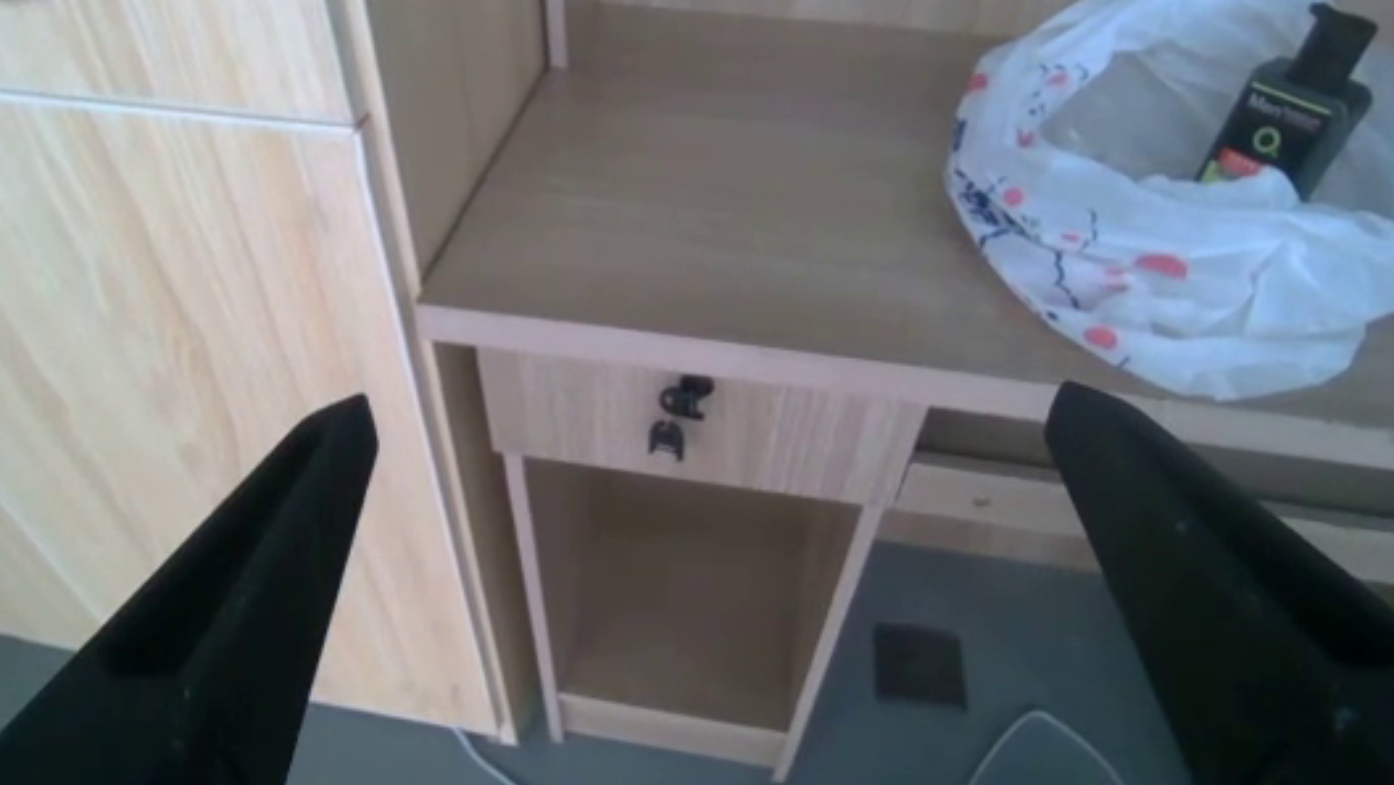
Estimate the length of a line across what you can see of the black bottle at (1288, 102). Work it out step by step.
True size: about 6.8 cm
Edge pixels: (1250, 76), (1344, 141)
Size in pixels = sqrt((1344 - 1250)^2 + (141 - 76)^2) = 114 px
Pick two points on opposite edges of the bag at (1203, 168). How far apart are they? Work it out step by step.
True size: about 27.0 cm
Edge pixels: (1037, 31), (1380, 315)
Size in pixels = sqrt((1380 - 1037)^2 + (315 - 31)^2) = 445 px
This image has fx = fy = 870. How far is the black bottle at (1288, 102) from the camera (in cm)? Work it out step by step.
Distance from the camera = focal length * true size / size in pixels = 870 * 6.8 / 114 = 51.9 cm
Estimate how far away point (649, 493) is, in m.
1.129
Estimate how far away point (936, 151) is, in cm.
65.4
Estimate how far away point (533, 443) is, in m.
0.630
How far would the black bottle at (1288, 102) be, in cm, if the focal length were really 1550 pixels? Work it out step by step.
Distance from the camera = focal length * true size / size in pixels = 1550 * 6.8 / 114 = 92.5 cm
